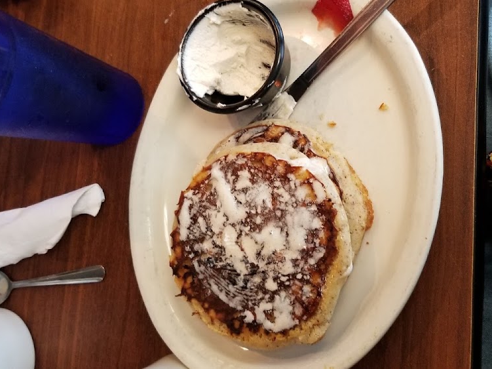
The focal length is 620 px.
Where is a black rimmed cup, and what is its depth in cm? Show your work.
Location: (272, 78)
Edges: (221, 113), (264, 5)
Size in pixels = sqrt((264 - 221)**2 + (113 - 5)**2) = 116 px
True size ~ 7.9 cm
Distance = focal length * true size / size in pixels = 620 * 7.9 / 116 = 42.2 cm
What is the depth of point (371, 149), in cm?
43.6
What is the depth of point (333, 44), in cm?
44.2
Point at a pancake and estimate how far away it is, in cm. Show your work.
Location: (263, 246)
Edges: (249, 145), (273, 346)
Size in pixels = sqrt((273 - 249)**2 + (346 - 145)**2) = 202 px
True size ~ 13.4 cm
Distance = focal length * true size / size in pixels = 620 * 13.4 / 202 = 41.1 cm
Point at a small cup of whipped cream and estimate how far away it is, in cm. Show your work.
Location: (233, 56)
Edges: (206, 110), (259, 2)
Size in pixels = sqrt((259 - 206)**2 + (110 - 2)**2) = 120 px
True size ~ 8.5 cm
Distance = focal length * true size / size in pixels = 620 * 8.5 / 120 = 43.9 cm
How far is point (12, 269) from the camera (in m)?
0.49
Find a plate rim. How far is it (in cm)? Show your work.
Location: (147, 226)
Edges: (138, 282), (437, 103)
Size in pixels = sqrt((437 - 138)**2 + (282 - 103)**2) = 348 px
True size ~ 24.6 cm
Distance = focal length * true size / size in pixels = 620 * 24.6 / 348 = 43.8 cm
